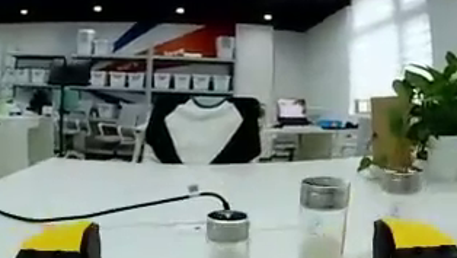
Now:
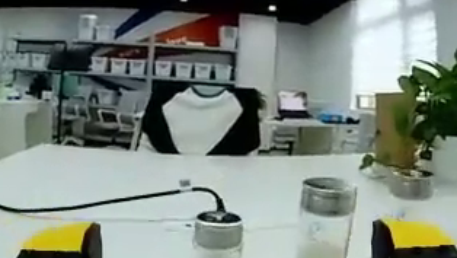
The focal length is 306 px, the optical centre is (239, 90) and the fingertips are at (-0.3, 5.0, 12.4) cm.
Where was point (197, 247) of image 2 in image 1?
[209, 241]
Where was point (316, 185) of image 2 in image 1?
[314, 183]
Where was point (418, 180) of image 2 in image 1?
[409, 175]
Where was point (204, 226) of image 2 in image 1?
[215, 223]
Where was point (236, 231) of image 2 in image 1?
[243, 226]
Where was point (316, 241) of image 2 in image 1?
[316, 235]
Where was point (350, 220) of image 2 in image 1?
[345, 213]
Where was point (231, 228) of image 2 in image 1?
[239, 224]
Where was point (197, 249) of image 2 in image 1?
[209, 244]
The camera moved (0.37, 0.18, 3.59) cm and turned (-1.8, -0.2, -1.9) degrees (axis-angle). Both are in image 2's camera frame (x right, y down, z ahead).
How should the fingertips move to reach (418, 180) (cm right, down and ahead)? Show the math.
In image 1: (409, 175)
Lens distortion: too large to triangulate
Depth by eye ≈ 28.3 cm
Right of the camera ≈ 19.5 cm
Down from the camera ≈ 9.8 cm
From the fingertips = (right, down, depth) − fingertips = (19.5, 9.8, 28.3) − (-0.3, 5.0, 12.4) = (19.8, 4.8, 15.9) cm
Between the fingers? no
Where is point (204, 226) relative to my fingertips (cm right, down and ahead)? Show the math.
In image 1: (215, 223)
Lens distortion: significant, but it mostly cancels in the depth
With the camera's turn undone = (215, 223) rotated by (1.8, 0.2, 1.9) degrees = (212, 211)
Shift in y = 211 − 226 = -15 px
Pixels from centre = 211 − 90 = 121 px
Depth = (focal length × move down − pixels from centre × move ahead) ÷ shift = (306 × 0.18 − 121 × 3.59) ÷ (-15) = (55.08 − 434.39) ÷ (-15) = -379.31 ÷ (-15) = 25.3 cm
Right of the camera ≈ -3.1 cm
Down from the camera ≈ 12.2 cm
From the fingertips = (right, down, depth) − fingertips = (-3.1, 12.2, 25.3) − (-0.3, 5.0, 12.4) = (-2.8, 7.2, 12.9) cm
Between the fingers? no
